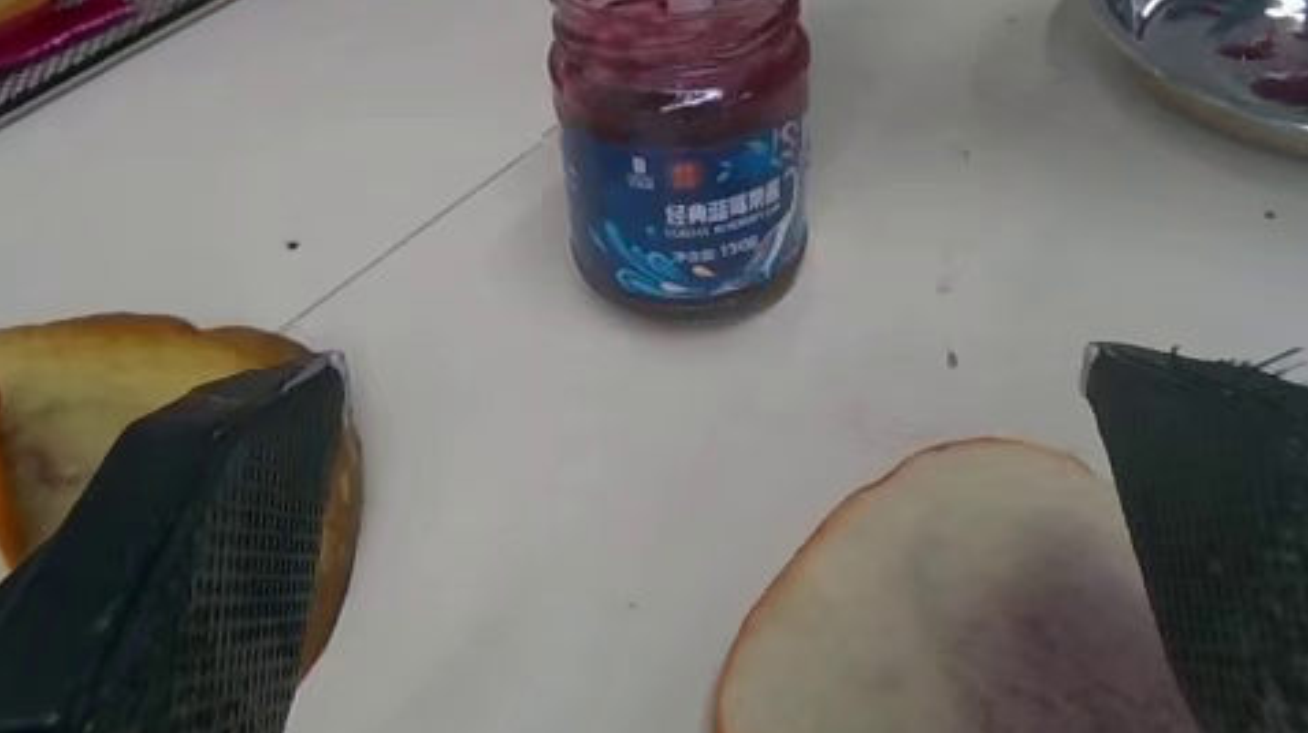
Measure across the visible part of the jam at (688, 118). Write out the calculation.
Physical size ≈ 5.3 cm
Edges: (556, 118), (803, 118)
Size in the image = 803 - 556 = 247 px
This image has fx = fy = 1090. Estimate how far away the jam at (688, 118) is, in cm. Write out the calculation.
Depth = focal length · physical size / size in the image = 1090 · 5.3 / 247 = 23.4 cm
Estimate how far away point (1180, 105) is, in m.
0.299
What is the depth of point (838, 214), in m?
0.288
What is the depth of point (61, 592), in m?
0.062
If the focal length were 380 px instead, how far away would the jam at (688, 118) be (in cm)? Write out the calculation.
Depth = focal length · physical size / size in the image = 380 · 5.3 / 247 = 8.2 cm
